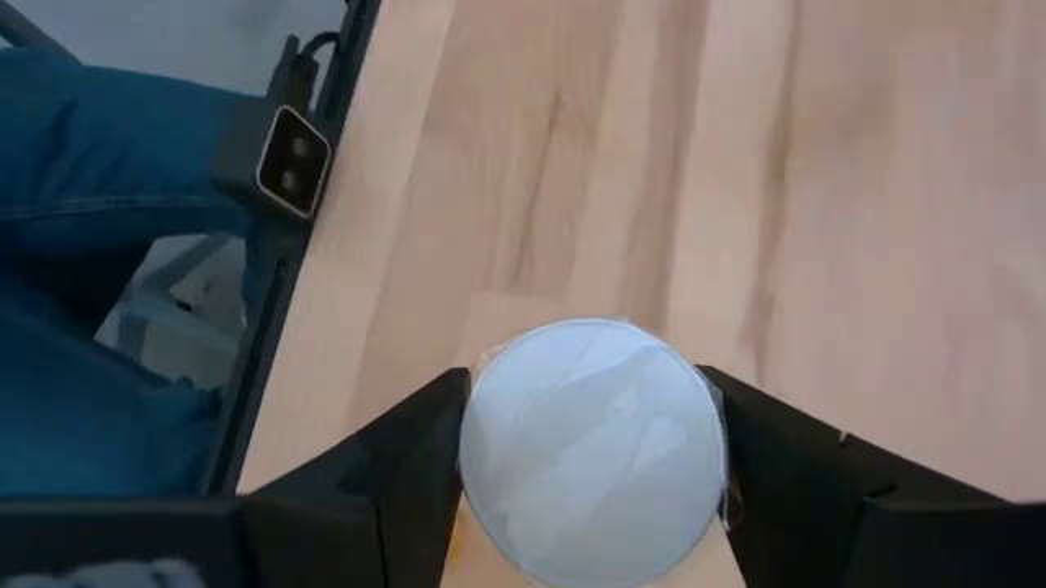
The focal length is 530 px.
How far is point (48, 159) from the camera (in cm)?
50.8
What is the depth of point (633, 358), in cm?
9.1
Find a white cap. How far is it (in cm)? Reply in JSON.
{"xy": [594, 454], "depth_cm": 8.8}
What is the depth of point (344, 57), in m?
0.299
